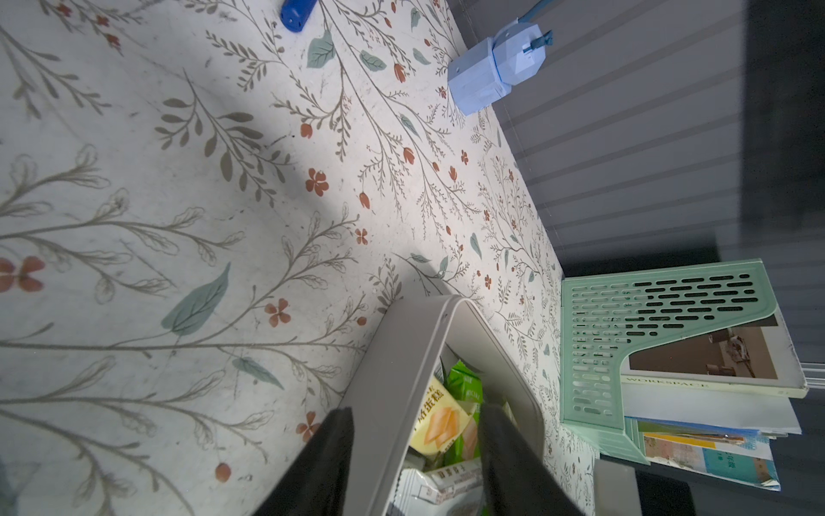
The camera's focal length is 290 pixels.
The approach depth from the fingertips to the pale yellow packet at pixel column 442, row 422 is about 6.6 centimeters.
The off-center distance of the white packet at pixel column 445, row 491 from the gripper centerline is 2.1 centimeters right.
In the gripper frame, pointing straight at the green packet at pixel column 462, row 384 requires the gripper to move down.
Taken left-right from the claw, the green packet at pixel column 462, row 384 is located 4.2 centimeters right.
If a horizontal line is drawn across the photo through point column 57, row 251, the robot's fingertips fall below it.
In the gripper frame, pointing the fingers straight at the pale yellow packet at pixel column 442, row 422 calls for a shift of 2.1 centimeters right and 9.4 centimeters down.
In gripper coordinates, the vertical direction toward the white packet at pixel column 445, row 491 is down.
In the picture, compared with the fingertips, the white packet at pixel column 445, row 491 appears lower.
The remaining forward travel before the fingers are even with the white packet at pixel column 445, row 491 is 3.6 centimeters.
